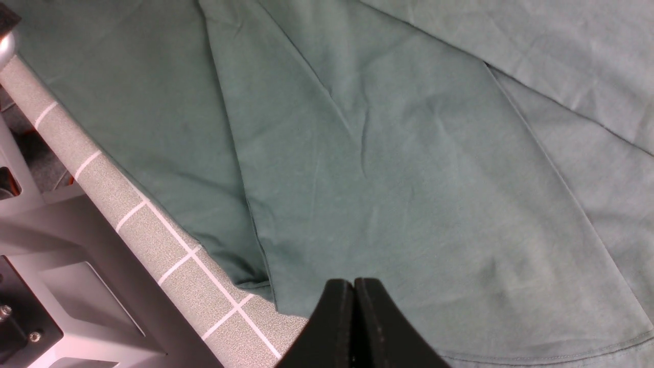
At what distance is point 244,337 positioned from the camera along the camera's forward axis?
31.5 centimetres

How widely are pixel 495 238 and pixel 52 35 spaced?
344 mm

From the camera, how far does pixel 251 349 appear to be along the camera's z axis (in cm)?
31.5

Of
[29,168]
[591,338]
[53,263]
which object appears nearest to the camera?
[591,338]

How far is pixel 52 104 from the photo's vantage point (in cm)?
33.6

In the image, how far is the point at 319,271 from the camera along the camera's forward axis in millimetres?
309

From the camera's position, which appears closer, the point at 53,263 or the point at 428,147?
the point at 428,147

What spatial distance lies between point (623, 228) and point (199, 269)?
0.931ft

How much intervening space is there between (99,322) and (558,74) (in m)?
0.468

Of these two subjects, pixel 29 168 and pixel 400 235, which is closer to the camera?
pixel 400 235

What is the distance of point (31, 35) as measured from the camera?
1.108ft

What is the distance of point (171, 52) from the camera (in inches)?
12.99

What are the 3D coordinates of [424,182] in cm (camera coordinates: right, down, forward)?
(5.9, -0.6, 31.0)

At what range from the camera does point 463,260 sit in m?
0.306

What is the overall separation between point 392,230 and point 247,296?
0.358ft

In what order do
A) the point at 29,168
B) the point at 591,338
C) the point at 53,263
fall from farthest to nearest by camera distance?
the point at 29,168 → the point at 53,263 → the point at 591,338

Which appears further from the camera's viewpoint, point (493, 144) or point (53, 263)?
point (53, 263)

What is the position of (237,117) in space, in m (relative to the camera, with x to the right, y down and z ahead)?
(-0.069, -0.052, 0.321)

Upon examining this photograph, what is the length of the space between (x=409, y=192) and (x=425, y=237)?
0.031 metres

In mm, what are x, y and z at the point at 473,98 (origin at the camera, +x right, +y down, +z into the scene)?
(92, -63, 311)

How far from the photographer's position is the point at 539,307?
0.988 ft

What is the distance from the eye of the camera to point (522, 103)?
311 millimetres

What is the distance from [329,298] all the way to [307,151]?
22.1 cm
